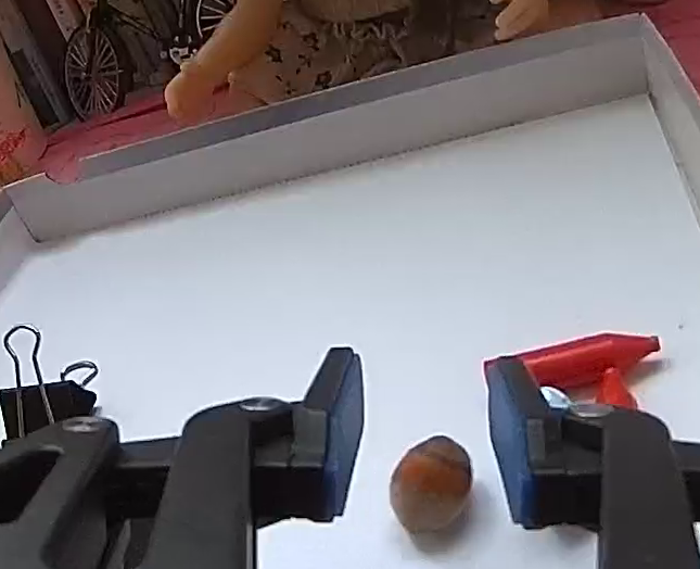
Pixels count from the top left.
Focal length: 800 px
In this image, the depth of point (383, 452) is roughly 214 mm.
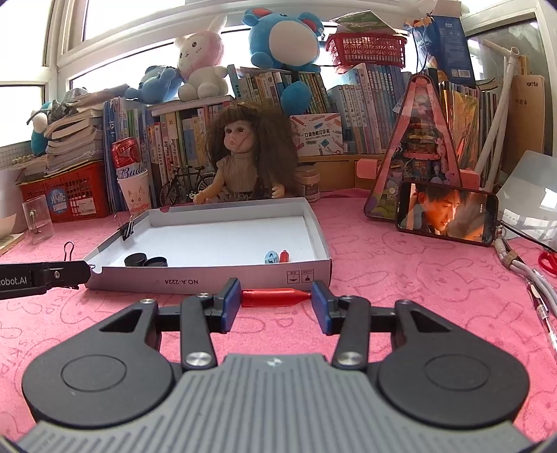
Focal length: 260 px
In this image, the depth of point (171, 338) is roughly 197 mm.
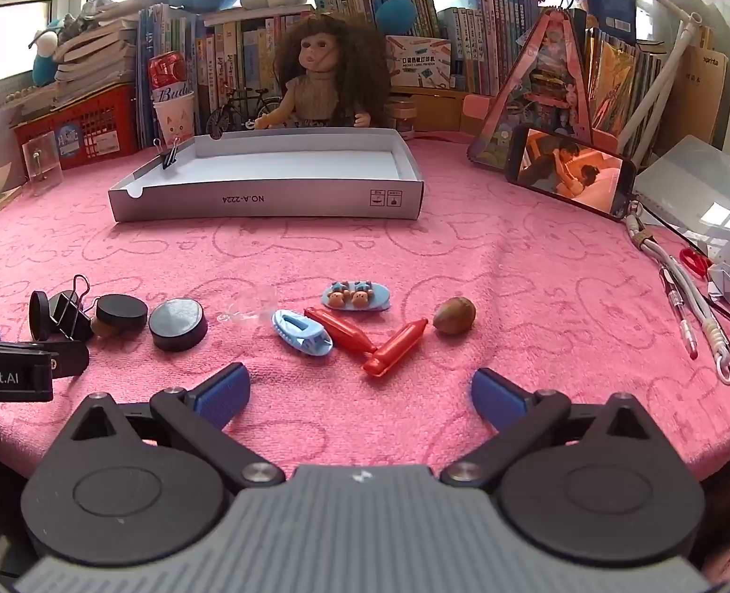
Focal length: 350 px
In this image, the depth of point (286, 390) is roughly 156 mm.
